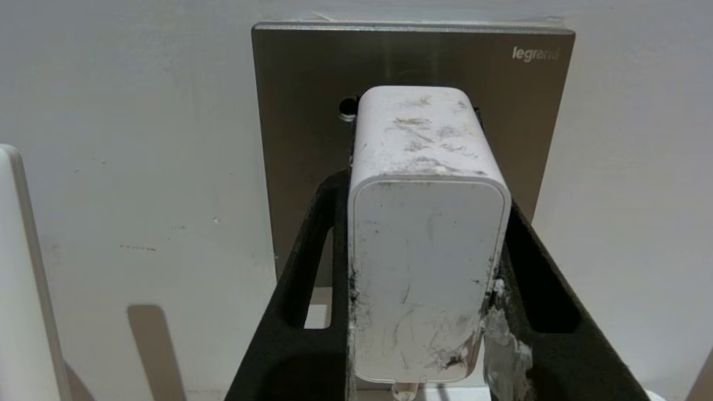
Of the spot at <266, 375> and the spot at <600, 262>, which is a longer way from the camera?
The spot at <600, 262>, by depth.
